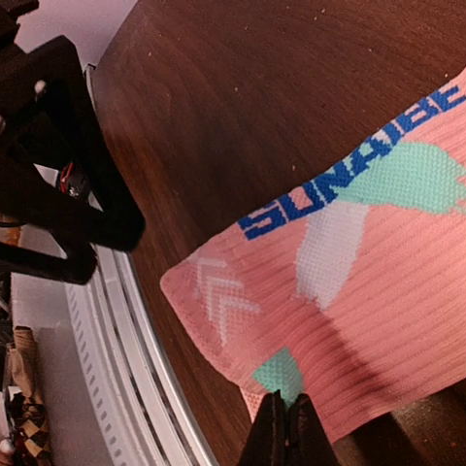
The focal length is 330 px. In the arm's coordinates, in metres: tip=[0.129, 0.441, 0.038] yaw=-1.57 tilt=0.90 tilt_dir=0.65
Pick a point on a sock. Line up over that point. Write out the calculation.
Sock: pixel (373, 286)
Going straight down, the gripper lands at: (327, 392)
Gap right in the image ≈ 0.025 m
Gap up in the image ≈ 0.037 m
Image right, in the arm's axes = (cos(yaw), sin(yaw)) = (cos(-1.57), sin(-1.57)) = (0.001, -1.000)
Image up, in the arm's axes = (-sin(yaw), cos(yaw)) = (1.000, 0.001)
Move = gap right · image right + gap up · image up = 0.025 · (0.001, -1.000) + 0.037 · (1.000, 0.001) = (0.037, -0.025) m
Target = tip + move = (0.129, 0.441) + (0.037, -0.025) = (0.166, 0.416) m
Distance to move = √(0.037² + (-0.025)²) = 0.045 m
Lined up already (within 0.02 m)? 0.045 ≥ 0.02, so no
